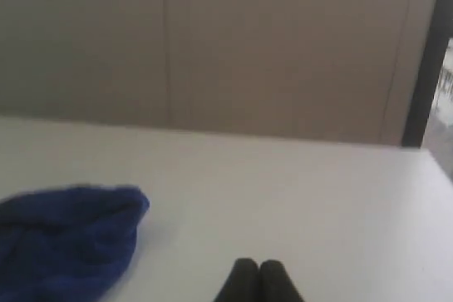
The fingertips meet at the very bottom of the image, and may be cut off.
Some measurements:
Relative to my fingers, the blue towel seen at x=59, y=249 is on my left.
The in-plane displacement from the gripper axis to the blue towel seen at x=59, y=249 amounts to 185 millimeters left and 124 millimeters down.
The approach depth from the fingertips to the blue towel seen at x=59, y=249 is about 247 millimeters.
